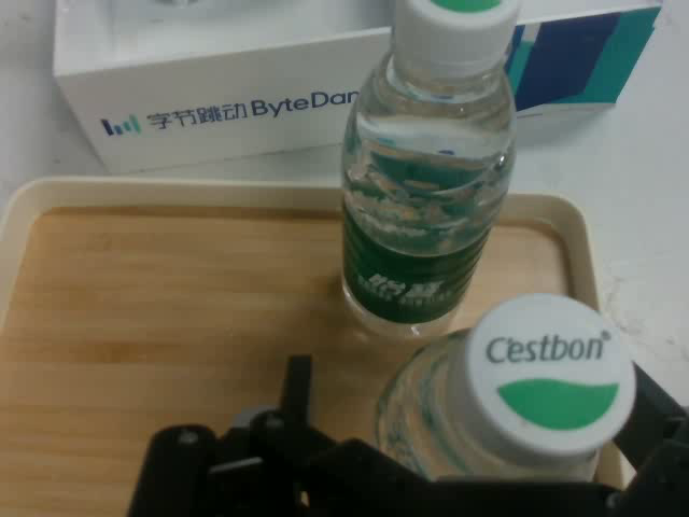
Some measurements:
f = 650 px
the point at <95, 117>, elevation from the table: 5 centimetres
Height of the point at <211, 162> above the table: 0 centimetres
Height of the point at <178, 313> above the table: 0 centimetres
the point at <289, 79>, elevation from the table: 6 centimetres
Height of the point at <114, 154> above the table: 2 centimetres
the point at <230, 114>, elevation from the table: 4 centimetres
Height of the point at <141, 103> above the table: 5 centimetres
